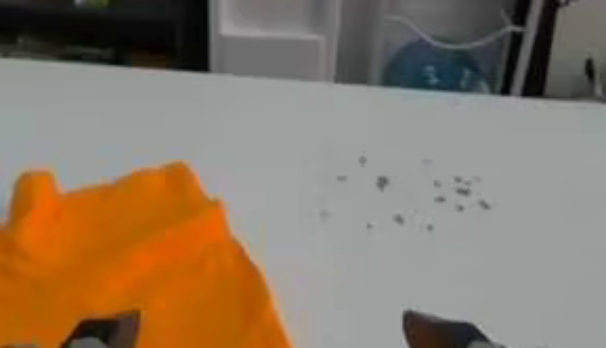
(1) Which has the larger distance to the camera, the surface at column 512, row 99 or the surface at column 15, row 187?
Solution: The surface at column 512, row 99.
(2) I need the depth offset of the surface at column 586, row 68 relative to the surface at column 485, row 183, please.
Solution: About 130 cm.
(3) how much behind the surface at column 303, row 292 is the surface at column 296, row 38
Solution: About 117 cm.
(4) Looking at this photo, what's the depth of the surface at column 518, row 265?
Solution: About 44 cm.
